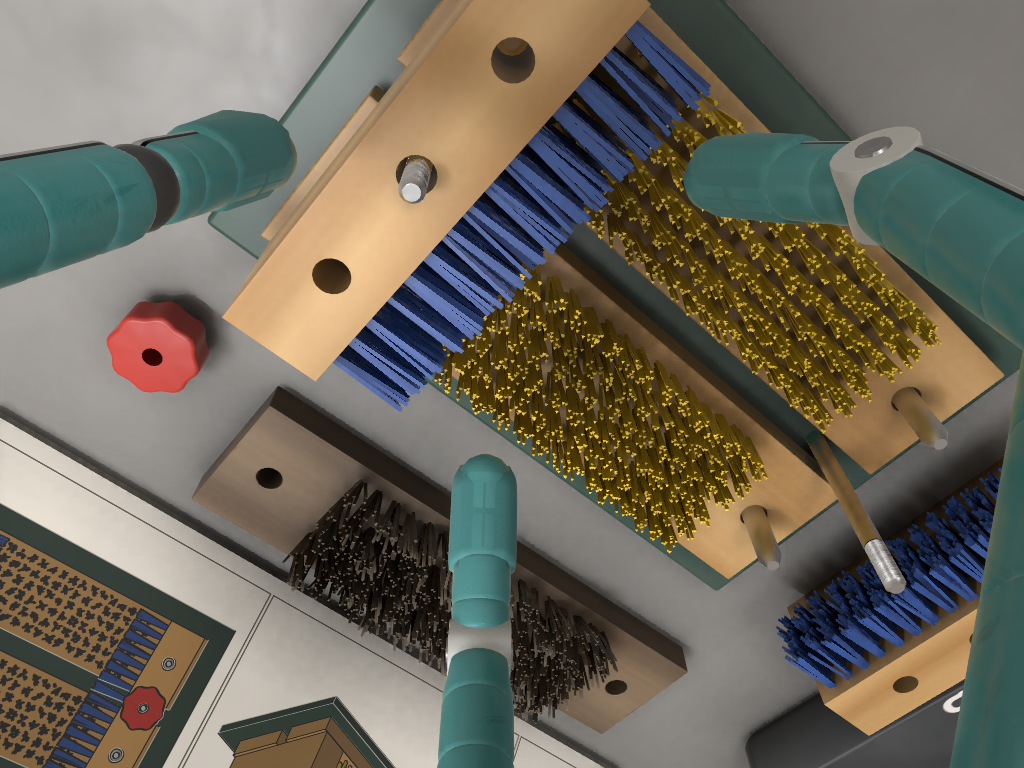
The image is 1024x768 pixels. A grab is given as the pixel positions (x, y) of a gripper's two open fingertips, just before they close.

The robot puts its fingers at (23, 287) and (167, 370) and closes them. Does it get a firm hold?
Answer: No

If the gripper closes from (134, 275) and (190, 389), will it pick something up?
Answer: Yes

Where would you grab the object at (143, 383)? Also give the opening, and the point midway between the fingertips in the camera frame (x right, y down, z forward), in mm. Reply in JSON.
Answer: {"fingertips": [[98, 289], [234, 376]], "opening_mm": 52, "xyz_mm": [-117, -17, 292]}

